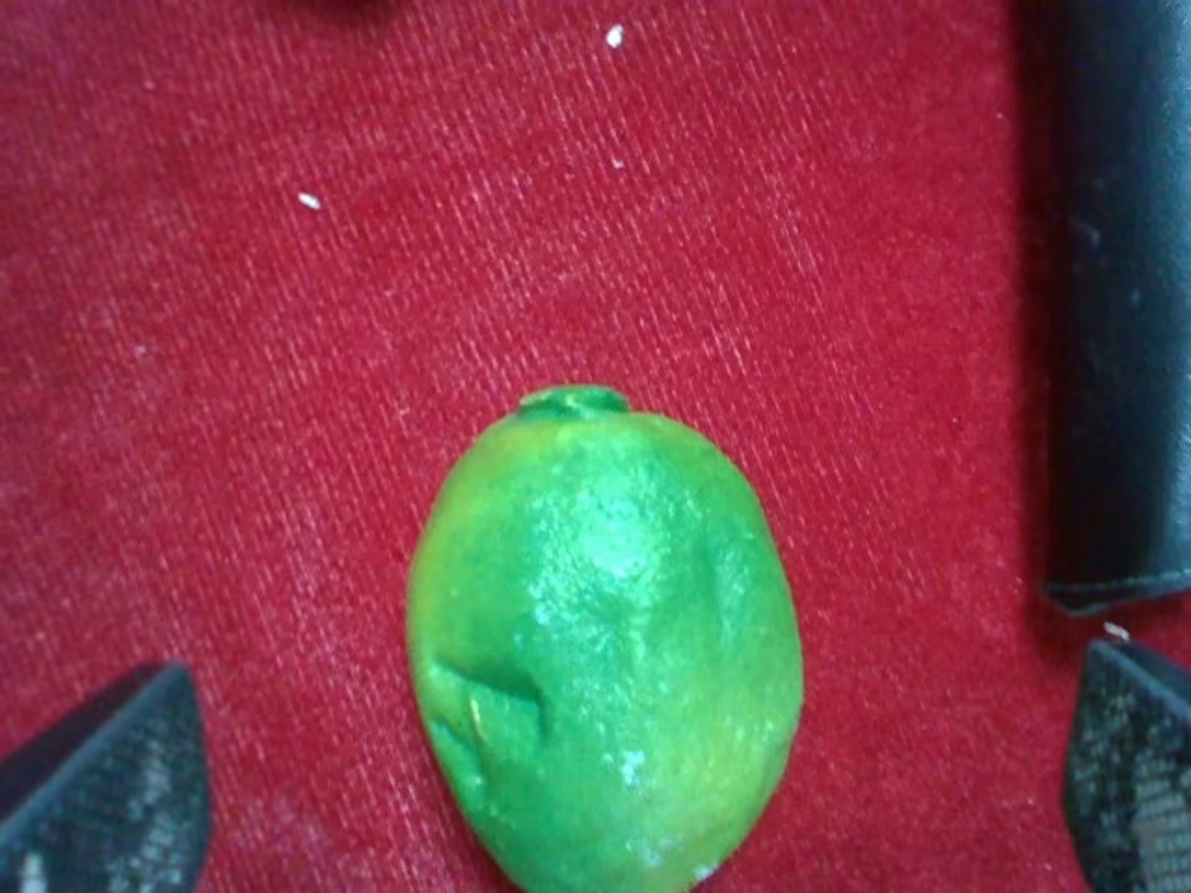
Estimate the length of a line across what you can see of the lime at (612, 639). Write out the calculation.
Real size ~ 5.9 cm
Opposite edges: (410, 639), (797, 639)
Size in the image = 797 - 410 = 387 px
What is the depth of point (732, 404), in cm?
22.4
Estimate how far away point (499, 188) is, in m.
0.224
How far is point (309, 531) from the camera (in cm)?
21.8
